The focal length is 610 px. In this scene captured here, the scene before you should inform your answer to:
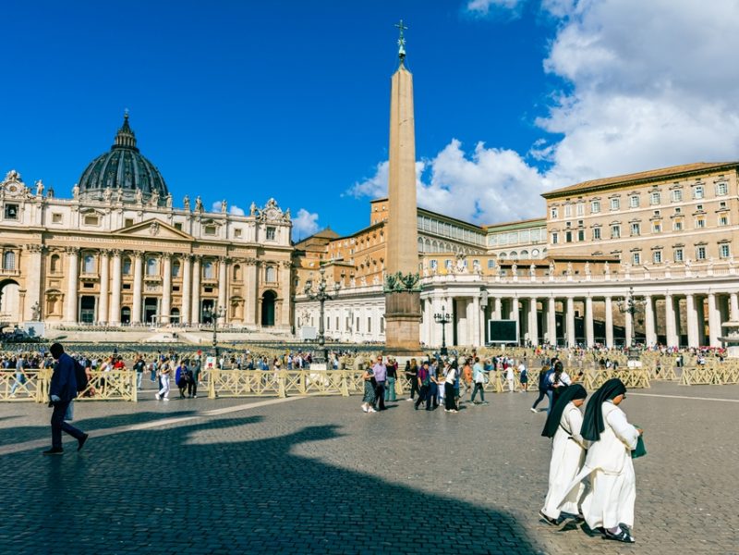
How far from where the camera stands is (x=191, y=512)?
19.7ft

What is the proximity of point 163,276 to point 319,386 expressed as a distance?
65524mm

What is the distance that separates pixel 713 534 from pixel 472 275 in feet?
172

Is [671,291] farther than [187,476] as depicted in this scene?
Yes

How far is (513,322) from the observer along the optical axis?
143 ft

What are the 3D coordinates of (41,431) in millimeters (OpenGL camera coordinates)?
(-6044, -2831, -11203)

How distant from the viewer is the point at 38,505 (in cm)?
614

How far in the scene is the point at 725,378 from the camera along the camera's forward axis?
2612 centimetres

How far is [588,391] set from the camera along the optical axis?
21.9 m

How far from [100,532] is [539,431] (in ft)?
28.4

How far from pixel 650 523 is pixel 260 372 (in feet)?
46.1

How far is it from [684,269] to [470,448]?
53.3m

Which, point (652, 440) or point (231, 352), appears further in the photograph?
point (231, 352)

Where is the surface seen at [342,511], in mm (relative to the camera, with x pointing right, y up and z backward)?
(-273, -2349, -6105)

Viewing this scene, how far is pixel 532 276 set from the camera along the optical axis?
58.9 metres

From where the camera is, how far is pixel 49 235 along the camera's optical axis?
7488 cm

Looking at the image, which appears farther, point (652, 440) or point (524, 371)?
point (524, 371)

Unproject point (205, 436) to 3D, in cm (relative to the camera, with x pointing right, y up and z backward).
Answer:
(-295, -285, -1094)

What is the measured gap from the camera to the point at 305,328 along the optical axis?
56.2 meters

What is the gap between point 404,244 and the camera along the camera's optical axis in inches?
868

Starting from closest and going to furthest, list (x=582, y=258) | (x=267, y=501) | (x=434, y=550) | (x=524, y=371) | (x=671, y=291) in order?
(x=434, y=550) → (x=267, y=501) → (x=524, y=371) → (x=671, y=291) → (x=582, y=258)

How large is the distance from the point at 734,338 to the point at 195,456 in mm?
36035

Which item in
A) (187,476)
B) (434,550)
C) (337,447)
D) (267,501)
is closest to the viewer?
(434,550)
